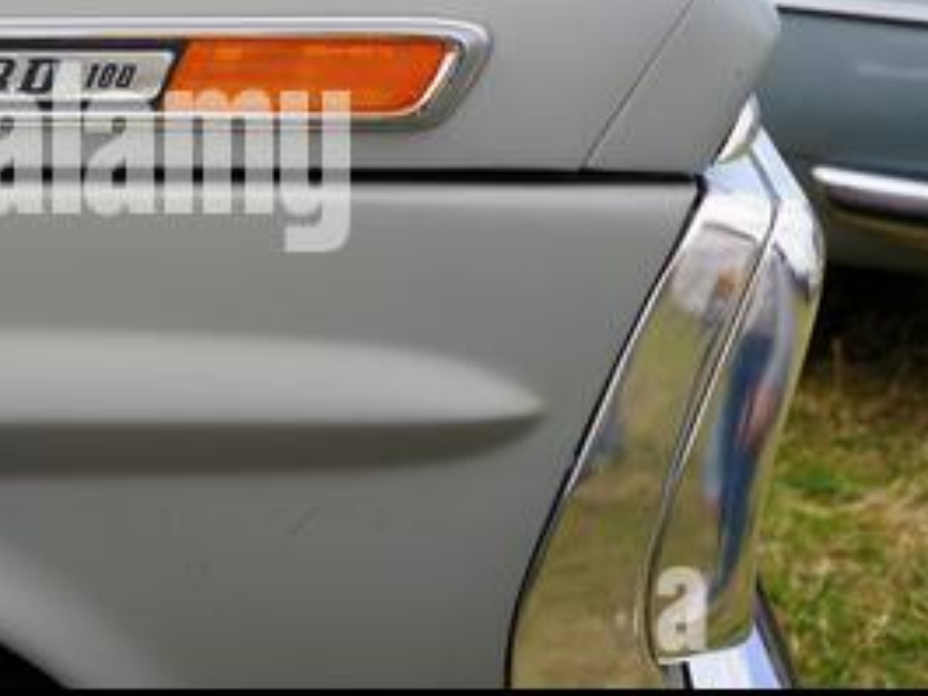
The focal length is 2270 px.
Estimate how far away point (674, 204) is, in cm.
104.4
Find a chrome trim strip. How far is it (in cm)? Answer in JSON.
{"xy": [166, 33], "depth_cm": 102.0}
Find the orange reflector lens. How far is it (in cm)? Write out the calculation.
Location: (313, 75)
Opposite edges: (173, 75), (446, 68)
Size in the image = √((446 − 173)² + (75 − 68)²) = 273 px
True size ≈ 12.4 cm
Distance from the camera = focal length × true size ÷ size in the image = 2270 × 12.4 ÷ 273 = 103.1 cm
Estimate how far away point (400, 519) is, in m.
1.06
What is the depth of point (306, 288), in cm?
102.9
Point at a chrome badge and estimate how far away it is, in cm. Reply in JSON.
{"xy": [155, 68], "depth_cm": 102.2}
